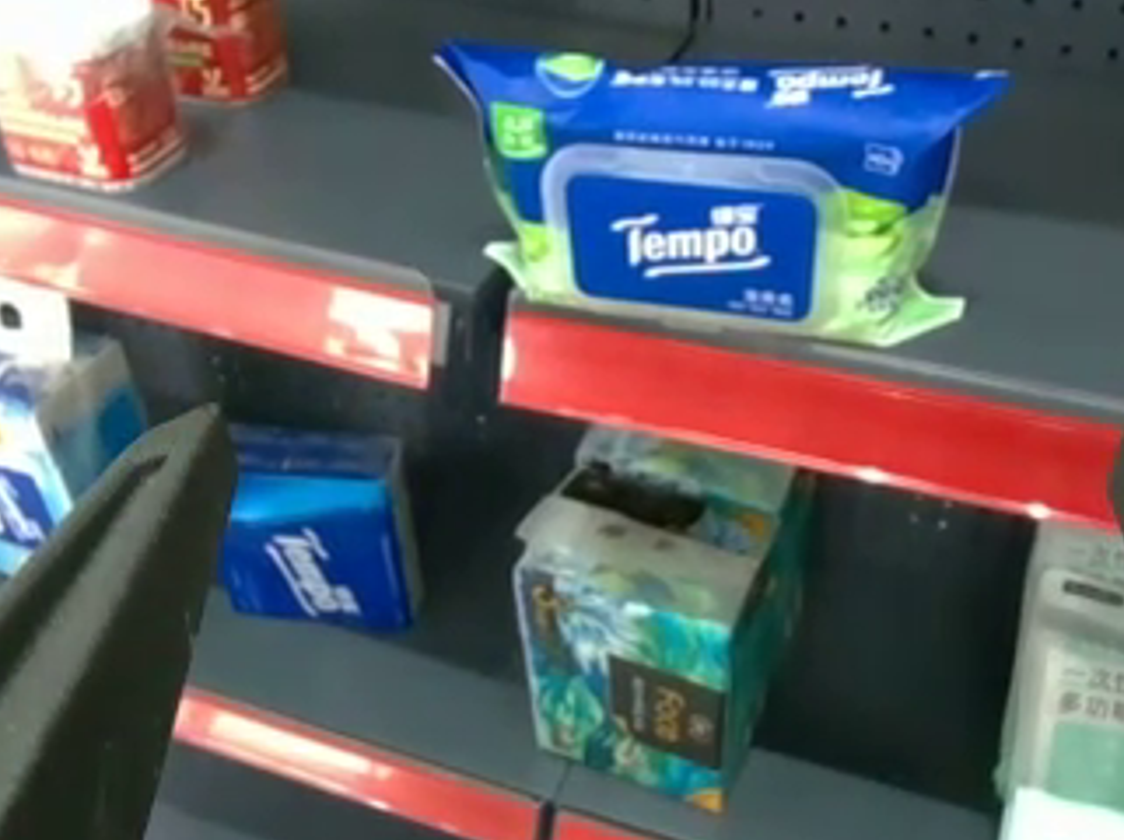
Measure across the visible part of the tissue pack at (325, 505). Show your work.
Physical size ≈ 13.0 cm
Opposite edges: (317, 617), (331, 435)
Size in pixels = sqrt((331 - 317)^2 + (617 - 435)^2) = 183 px
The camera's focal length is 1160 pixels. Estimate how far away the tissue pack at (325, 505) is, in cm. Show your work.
Distance from the camera = focal length * physical size / size in pixels = 1160 * 13.0 / 183 = 82.4 cm
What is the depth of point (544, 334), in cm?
47.4
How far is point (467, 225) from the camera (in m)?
0.513
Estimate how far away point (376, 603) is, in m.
0.813
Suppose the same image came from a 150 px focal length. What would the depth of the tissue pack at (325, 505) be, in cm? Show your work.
Distance from the camera = focal length * physical size / size in pixels = 150 * 13.0 / 183 = 10.7 cm
